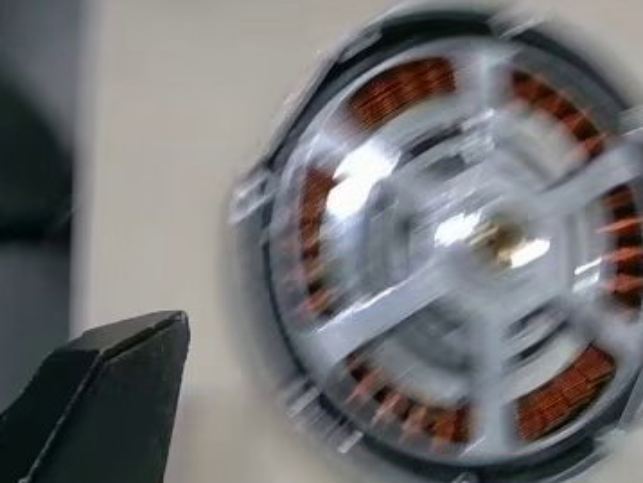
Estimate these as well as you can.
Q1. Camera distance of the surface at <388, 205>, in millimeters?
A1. 142mm from the camera.

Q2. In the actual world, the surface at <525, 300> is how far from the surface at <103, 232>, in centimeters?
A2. roughly 8.5cm

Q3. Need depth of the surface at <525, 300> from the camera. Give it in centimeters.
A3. 14.1cm or so.

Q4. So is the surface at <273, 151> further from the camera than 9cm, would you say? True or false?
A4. true

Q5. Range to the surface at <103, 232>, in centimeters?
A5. About 14.1cm.

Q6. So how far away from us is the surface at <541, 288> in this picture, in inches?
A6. It's roughly 5.6in from the lens.

